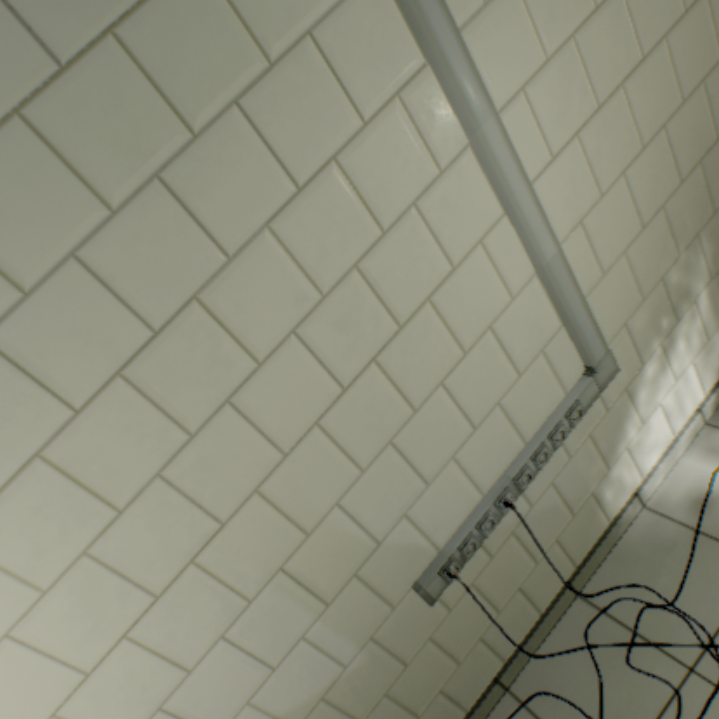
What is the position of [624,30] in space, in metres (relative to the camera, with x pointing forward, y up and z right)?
(1.88, 1.04, 0.83)

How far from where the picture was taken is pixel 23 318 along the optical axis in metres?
1.12

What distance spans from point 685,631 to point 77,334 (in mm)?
2354

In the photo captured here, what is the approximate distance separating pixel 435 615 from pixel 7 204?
1845 mm

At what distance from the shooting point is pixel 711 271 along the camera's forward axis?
2.47 m

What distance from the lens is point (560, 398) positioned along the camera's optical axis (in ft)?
6.97

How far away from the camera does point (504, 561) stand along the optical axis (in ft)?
7.11

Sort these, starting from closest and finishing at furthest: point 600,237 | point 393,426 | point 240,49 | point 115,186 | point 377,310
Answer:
point 115,186, point 240,49, point 377,310, point 393,426, point 600,237

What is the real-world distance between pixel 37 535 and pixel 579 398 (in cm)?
181

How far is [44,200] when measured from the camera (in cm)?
110

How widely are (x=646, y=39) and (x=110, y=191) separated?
71.1 inches

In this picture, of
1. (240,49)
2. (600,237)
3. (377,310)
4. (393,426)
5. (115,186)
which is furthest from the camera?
(600,237)

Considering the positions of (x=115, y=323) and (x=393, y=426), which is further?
(x=393, y=426)

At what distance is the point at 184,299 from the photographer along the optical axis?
129cm

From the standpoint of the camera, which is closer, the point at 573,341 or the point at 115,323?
the point at 115,323

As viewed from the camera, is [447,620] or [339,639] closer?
[339,639]

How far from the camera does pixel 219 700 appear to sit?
1588 mm

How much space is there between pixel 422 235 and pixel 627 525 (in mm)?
1744

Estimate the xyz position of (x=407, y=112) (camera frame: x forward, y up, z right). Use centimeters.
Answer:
(151, 65, 12)

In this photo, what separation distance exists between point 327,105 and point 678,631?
88.3 inches

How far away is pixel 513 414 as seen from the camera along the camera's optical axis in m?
2.01

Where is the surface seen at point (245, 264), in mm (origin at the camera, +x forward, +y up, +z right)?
(1357, 231, -283)

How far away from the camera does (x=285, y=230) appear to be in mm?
1395
